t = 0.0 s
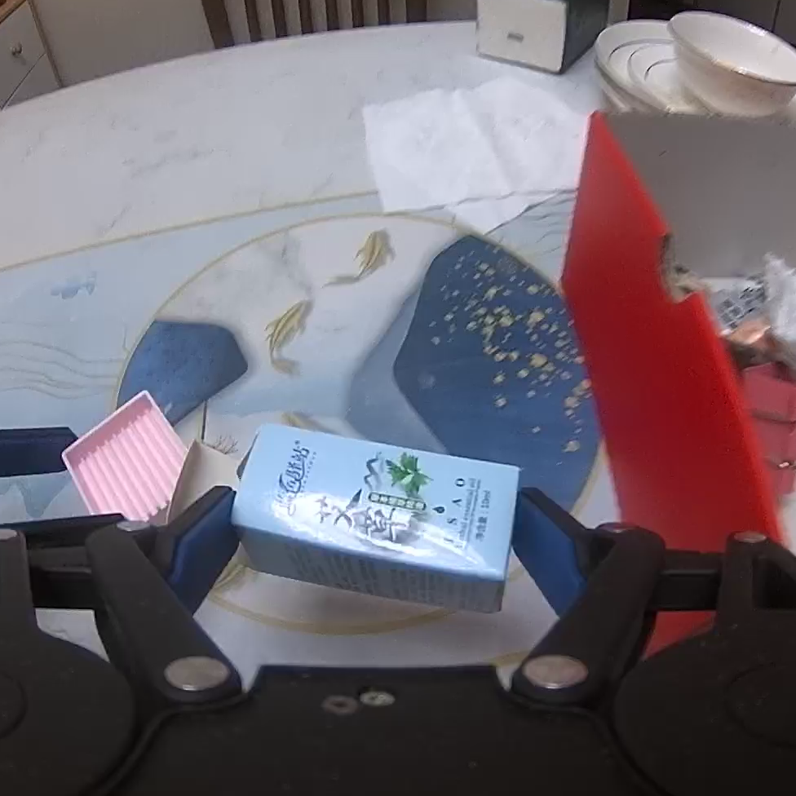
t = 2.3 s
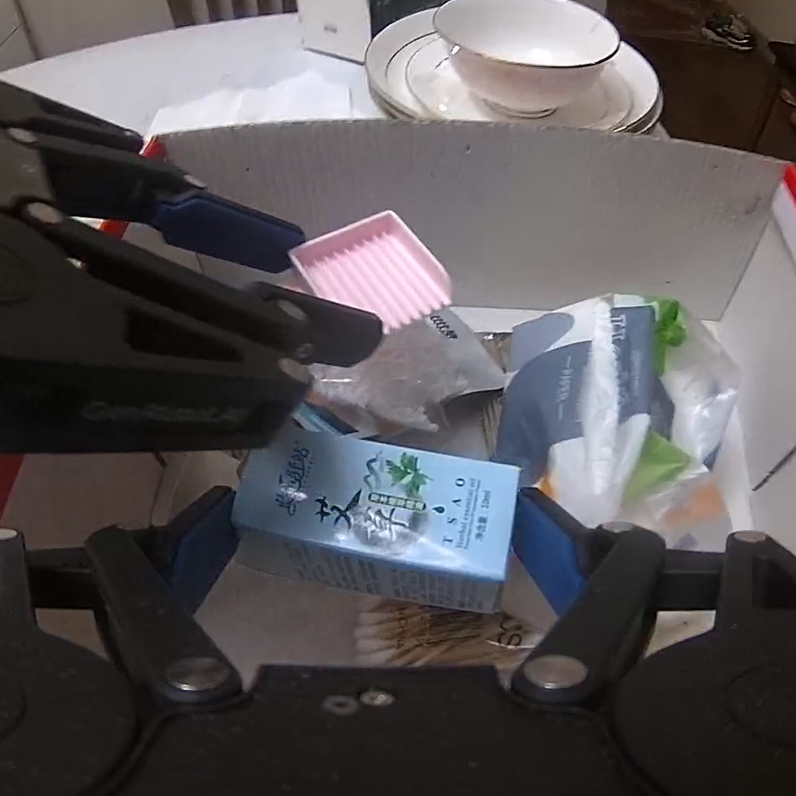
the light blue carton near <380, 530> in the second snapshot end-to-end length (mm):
61
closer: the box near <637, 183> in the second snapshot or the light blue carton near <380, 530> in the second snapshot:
light blue carton
